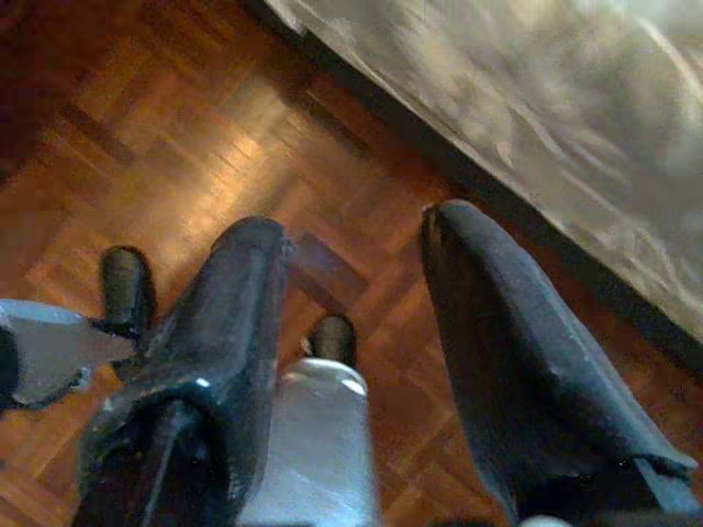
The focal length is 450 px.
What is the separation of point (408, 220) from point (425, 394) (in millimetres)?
271

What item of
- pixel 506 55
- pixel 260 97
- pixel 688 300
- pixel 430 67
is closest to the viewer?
pixel 506 55

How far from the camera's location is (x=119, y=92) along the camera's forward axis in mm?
630

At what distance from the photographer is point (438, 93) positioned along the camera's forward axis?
39.1 centimetres

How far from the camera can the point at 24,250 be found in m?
0.662

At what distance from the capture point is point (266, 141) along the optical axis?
2.091 ft

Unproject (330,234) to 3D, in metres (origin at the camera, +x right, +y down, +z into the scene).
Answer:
(-0.025, -0.040, 0.656)

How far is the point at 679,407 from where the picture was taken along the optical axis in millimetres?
678

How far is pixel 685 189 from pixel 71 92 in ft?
2.409

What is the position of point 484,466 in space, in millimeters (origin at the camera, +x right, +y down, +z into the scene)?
(22, 33, 70)

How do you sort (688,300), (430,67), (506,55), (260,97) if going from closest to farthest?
(506,55) < (430,67) < (688,300) < (260,97)

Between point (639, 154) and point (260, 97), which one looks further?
point (260, 97)

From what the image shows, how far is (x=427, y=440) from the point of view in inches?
27.13

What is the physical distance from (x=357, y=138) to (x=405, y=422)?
43.8 cm

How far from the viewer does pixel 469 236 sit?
77mm

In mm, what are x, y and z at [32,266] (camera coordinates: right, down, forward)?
(-474, 7, 665)

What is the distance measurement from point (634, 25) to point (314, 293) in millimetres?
513

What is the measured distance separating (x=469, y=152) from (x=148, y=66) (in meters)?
0.469

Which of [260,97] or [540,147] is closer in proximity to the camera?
[540,147]

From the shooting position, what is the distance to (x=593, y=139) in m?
0.312

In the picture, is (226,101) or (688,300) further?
(226,101)

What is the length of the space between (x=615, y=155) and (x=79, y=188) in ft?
2.217

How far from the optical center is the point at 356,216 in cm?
65.2
